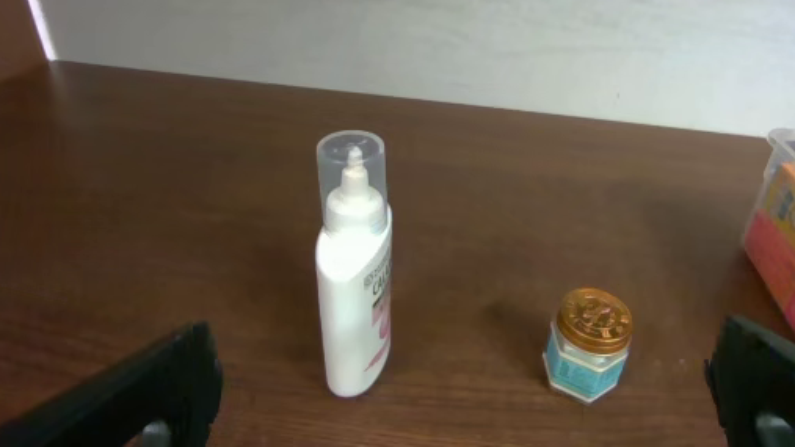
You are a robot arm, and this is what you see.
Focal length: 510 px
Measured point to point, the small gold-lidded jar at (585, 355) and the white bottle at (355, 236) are 13.5 centimeters apart.
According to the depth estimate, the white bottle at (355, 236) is 22.6 centimeters from the camera.
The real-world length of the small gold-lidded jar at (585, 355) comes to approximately 6.1 centimeters.
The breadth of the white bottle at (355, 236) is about 3.4 centimeters.
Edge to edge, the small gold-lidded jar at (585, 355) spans 4.0 centimeters.
